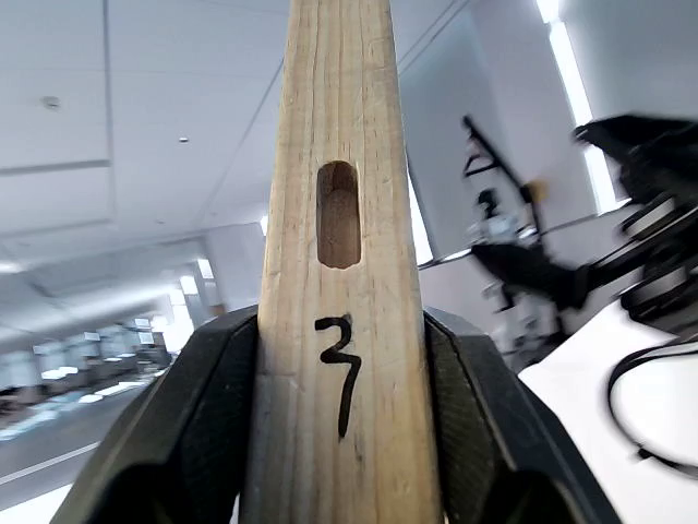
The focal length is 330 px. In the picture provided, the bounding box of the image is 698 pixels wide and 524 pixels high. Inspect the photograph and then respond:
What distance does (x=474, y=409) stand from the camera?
0.185 ft

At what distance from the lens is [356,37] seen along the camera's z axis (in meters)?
0.121

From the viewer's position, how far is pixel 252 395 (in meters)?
0.074

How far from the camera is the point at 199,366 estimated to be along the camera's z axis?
6.1 centimetres

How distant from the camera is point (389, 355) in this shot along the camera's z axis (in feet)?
0.248

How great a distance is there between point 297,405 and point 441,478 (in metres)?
0.033

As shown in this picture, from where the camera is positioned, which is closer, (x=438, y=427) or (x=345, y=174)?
(x=438, y=427)

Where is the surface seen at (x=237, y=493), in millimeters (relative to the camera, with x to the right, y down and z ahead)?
(-23, 42, 67)

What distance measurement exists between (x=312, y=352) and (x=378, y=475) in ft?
0.094

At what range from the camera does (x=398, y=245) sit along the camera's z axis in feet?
0.284

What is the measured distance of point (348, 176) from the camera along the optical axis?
10.1cm

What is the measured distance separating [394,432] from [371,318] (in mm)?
25

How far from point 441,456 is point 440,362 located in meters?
0.019

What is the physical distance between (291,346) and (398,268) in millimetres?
33

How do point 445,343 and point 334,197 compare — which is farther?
point 334,197

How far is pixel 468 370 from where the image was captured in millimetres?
62

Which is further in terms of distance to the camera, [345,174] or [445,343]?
[345,174]

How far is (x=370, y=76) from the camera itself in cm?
11.3

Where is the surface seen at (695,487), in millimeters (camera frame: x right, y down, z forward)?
(389, 226, 359)

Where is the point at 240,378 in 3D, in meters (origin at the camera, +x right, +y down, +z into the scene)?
(-0.023, 0.019, 0.070)

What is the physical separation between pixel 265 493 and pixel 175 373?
1.18 inches
